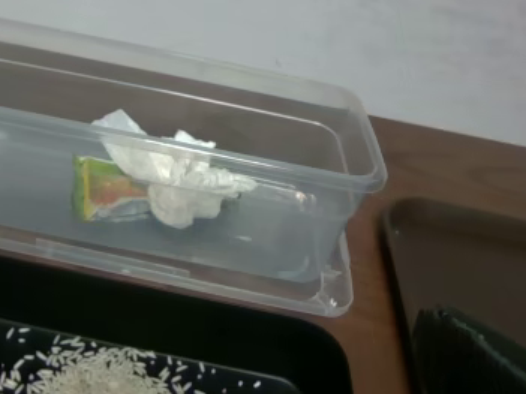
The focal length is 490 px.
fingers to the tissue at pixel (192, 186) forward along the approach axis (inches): 7.5
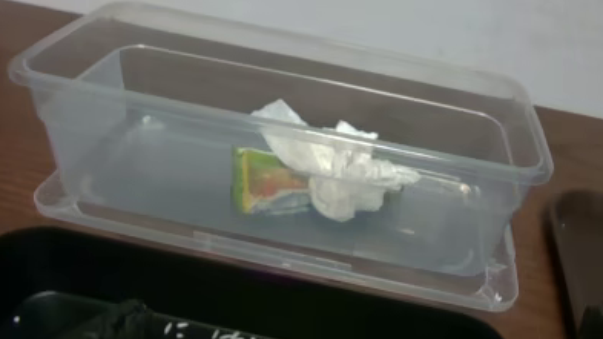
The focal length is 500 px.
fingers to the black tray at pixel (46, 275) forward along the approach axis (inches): 5.7
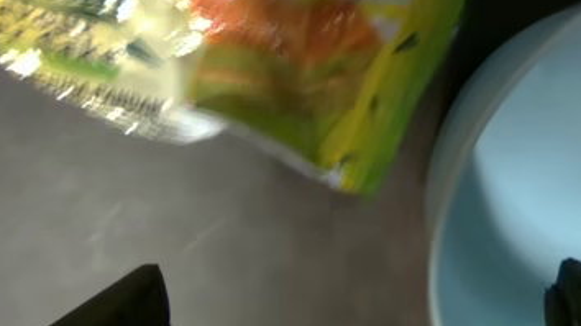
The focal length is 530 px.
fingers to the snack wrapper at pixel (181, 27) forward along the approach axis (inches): 2.0
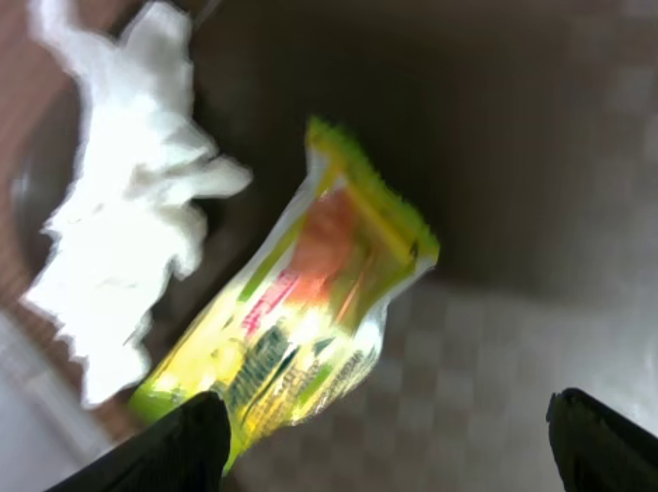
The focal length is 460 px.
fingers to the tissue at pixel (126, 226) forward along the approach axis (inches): 2.8
